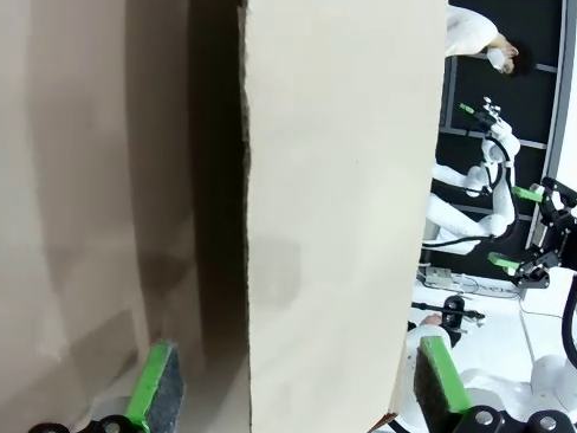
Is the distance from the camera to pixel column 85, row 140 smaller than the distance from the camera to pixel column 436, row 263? yep
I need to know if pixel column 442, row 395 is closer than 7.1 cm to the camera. nope
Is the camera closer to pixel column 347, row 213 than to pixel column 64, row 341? nope
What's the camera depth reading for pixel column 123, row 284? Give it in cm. 13.6 cm
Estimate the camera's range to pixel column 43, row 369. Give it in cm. 10.1 cm
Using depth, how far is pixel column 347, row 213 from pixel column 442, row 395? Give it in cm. 7.8 cm
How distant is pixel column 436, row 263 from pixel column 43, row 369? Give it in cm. 559.7 cm
